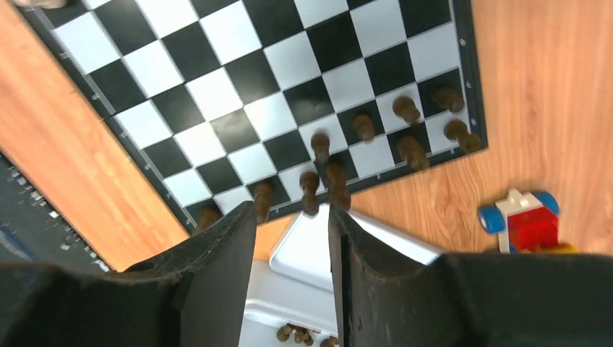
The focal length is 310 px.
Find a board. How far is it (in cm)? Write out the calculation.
Position in the image: (239, 94)
Edge pixels: (100, 116), (483, 116)
Size in pixels = 483 − 100 = 383 px
Physical size ≈ 29.9 cm
Depth = focal length × physical size / size in pixels = 310 × 29.9 / 383 = 24.2 cm
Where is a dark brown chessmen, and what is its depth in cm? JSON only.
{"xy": [405, 109], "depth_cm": 22.0}
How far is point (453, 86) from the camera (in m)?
0.231
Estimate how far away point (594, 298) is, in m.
0.032
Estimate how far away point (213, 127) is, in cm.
24.4
